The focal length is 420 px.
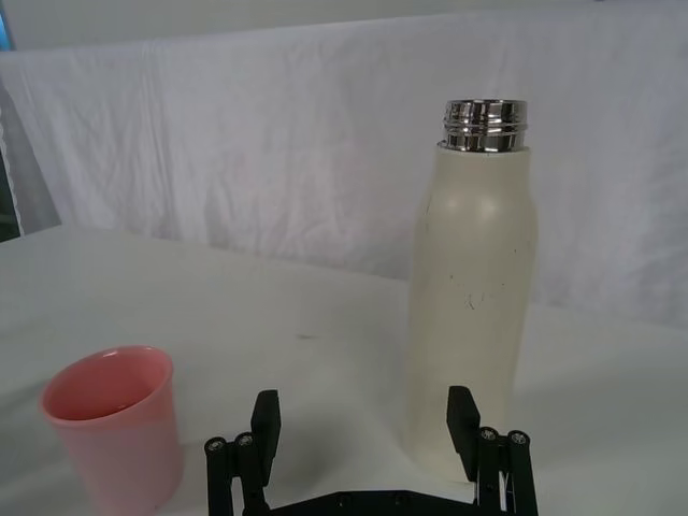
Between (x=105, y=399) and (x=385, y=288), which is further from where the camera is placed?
(x=385, y=288)

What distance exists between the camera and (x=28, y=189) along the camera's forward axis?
884 mm

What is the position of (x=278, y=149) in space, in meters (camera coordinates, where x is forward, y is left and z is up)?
(0.623, 0.100, 0.169)

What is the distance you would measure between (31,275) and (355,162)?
0.484 metres

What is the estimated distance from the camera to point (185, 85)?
0.652 metres

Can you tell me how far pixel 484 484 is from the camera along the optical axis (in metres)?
0.140

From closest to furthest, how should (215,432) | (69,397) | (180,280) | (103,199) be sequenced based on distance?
(69,397), (215,432), (180,280), (103,199)

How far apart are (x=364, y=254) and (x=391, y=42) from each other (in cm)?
28.0

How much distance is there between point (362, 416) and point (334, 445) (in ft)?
0.115

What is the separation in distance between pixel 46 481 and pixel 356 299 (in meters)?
0.327

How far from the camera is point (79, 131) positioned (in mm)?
773

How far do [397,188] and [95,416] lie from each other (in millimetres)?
427

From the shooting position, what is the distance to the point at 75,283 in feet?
1.855

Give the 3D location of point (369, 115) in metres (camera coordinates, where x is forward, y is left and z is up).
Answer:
(0.547, -0.029, 0.193)

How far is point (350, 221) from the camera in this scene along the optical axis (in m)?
0.615

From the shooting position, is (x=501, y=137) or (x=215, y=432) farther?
(x=215, y=432)

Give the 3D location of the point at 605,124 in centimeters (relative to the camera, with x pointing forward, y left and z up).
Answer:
(44.7, -27.6, 15.0)

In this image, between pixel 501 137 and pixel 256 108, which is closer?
pixel 501 137

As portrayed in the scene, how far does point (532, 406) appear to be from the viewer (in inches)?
13.08

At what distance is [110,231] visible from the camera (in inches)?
29.61

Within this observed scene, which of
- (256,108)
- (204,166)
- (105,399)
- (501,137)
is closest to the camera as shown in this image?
(501,137)

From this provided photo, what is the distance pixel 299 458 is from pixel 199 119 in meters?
0.557

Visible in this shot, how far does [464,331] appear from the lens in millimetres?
228
